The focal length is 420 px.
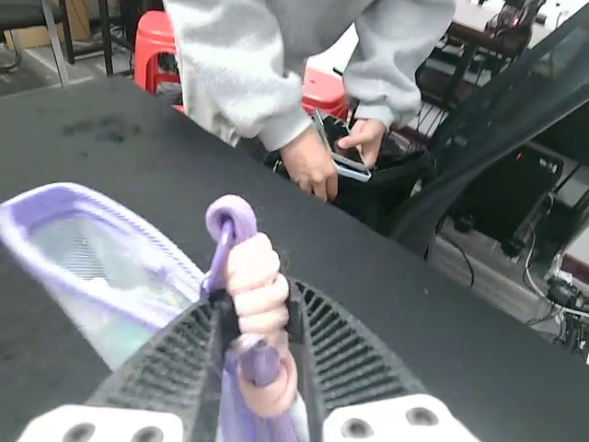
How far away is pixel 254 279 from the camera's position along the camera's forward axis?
4.89 inches

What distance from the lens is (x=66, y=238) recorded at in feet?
0.675

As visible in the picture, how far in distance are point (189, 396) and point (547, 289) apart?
1765 millimetres

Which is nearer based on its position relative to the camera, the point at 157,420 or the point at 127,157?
the point at 157,420

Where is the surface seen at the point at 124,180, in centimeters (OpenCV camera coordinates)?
(-19.4, -4.2, 49.5)

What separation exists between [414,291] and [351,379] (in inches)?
15.11

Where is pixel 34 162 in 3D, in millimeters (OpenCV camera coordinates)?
(-298, -63, 491)

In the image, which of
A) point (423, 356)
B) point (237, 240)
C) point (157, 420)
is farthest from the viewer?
point (423, 356)

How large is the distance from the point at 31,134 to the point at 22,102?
0.259ft

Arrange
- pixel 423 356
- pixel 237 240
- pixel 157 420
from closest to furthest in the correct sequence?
pixel 157 420, pixel 237 240, pixel 423 356

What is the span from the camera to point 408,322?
1.379 feet

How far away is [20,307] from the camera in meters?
0.356

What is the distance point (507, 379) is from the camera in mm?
392

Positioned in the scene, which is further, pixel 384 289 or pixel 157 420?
pixel 384 289

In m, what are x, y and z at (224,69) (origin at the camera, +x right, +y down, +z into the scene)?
(-0.082, -0.186, 0.530)

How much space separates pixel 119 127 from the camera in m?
0.569

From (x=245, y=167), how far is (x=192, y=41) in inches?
6.68

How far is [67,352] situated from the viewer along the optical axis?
1.105 feet

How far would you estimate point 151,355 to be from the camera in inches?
3.73

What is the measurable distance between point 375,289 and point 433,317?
0.064m

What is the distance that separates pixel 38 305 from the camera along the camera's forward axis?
360 millimetres

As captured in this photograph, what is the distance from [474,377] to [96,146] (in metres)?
0.499

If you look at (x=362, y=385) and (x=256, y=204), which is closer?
(x=362, y=385)
